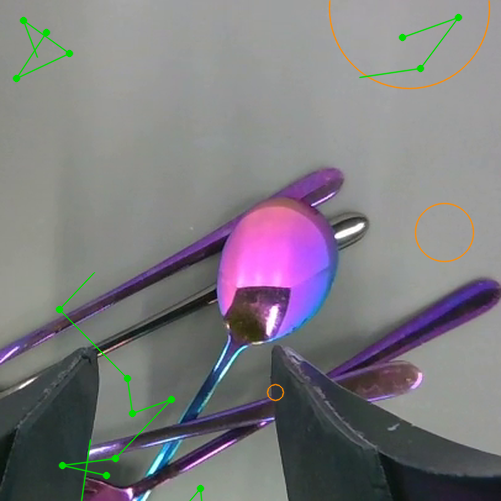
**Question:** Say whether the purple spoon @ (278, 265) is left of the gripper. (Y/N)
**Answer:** N.

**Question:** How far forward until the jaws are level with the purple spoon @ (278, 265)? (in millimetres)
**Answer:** 28

